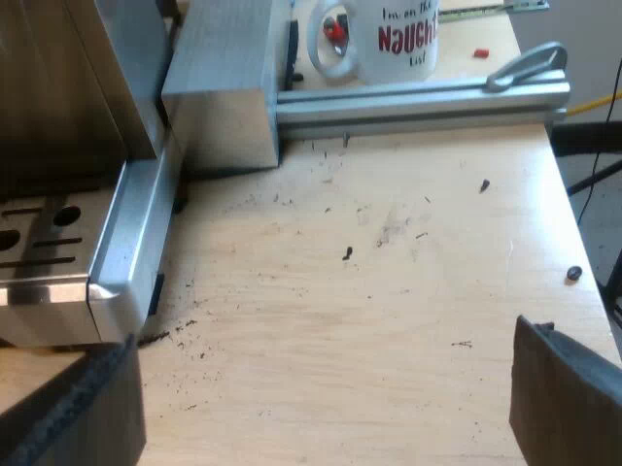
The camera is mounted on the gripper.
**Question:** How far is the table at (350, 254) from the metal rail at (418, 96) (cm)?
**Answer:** 15.3

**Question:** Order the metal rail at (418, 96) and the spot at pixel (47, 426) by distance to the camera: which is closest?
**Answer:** spot at pixel (47, 426)

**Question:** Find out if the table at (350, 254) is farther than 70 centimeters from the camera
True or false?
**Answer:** False.

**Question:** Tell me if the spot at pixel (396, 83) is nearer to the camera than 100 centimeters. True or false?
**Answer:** True.

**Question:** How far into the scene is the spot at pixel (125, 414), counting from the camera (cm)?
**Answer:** 9.4

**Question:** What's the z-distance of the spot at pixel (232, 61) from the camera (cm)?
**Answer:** 45.6

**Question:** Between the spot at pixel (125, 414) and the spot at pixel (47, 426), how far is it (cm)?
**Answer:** 2.3

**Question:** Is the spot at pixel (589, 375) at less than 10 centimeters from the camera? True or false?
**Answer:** True.

